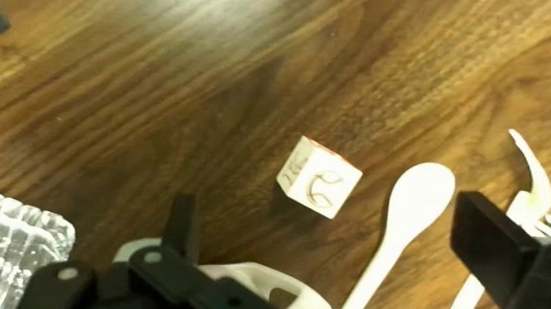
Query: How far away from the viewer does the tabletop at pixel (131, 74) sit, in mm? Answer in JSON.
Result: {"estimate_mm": 246}
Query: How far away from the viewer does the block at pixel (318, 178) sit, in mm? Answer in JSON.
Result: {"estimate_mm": 255}
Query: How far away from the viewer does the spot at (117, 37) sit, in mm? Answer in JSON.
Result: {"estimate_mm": 240}
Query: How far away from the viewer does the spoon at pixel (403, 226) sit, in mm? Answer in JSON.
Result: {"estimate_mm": 303}
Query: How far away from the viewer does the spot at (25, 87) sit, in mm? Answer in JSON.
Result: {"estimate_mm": 237}
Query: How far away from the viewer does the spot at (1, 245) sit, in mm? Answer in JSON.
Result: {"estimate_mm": 216}
